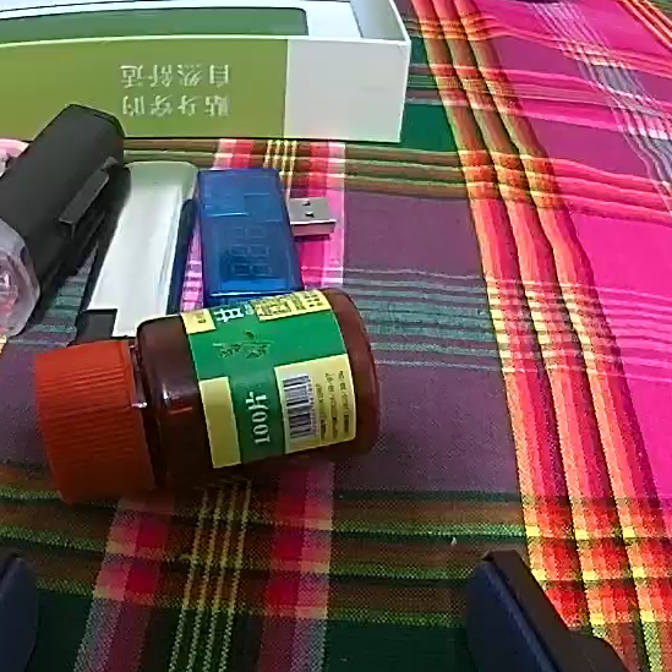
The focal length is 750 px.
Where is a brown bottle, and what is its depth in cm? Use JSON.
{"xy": [234, 387], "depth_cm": 11.9}
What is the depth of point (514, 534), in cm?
13.0
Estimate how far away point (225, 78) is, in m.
0.214
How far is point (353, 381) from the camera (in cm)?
12.2
